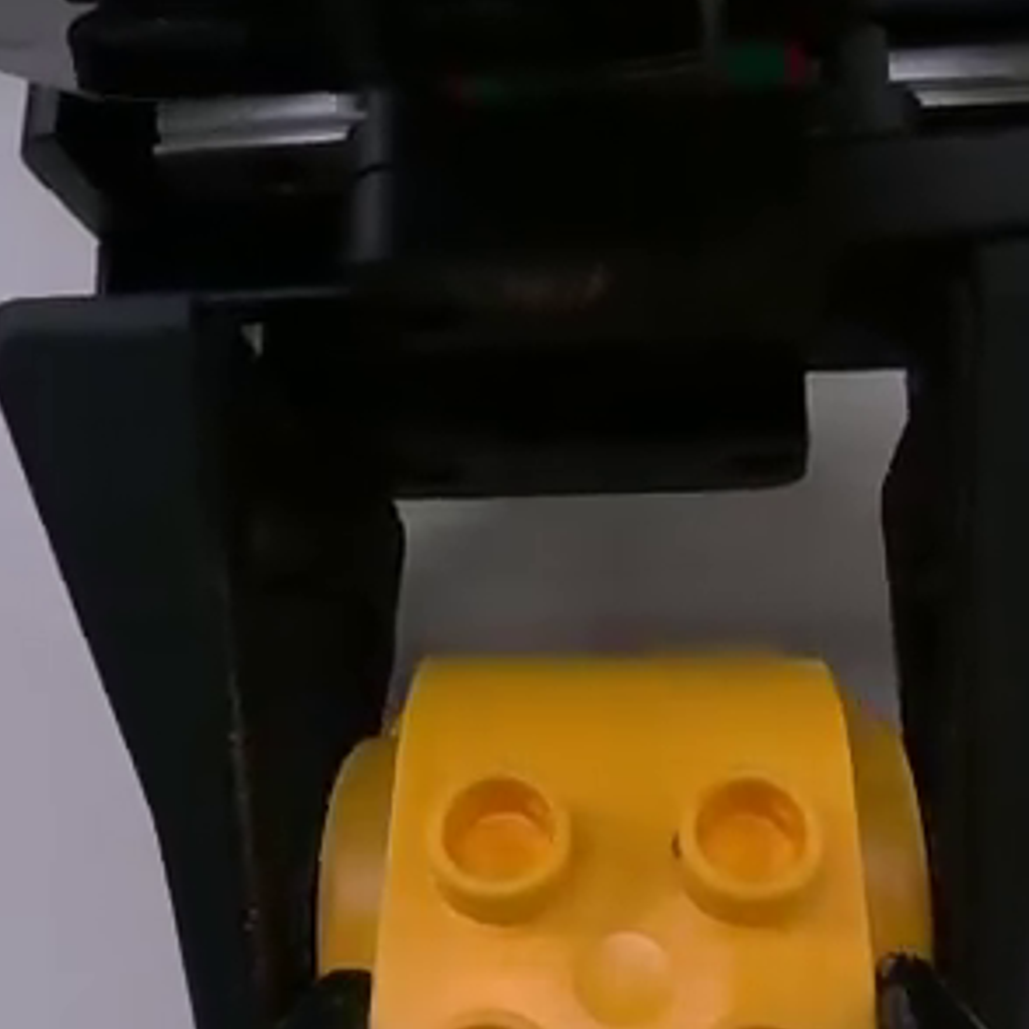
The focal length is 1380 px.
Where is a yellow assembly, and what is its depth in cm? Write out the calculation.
Position in the image: (621, 883)
Edge pixels: (372, 1011), (873, 1011)
Apparent span = 873 - 372 = 501 px
Real span ≈ 3.1 cm
Depth = focal length · real span / apparent span = 1380 · 3.1 / 501 = 8.5 cm
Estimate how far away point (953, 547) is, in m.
0.105
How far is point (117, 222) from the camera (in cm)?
11.0
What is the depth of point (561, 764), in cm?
9.5
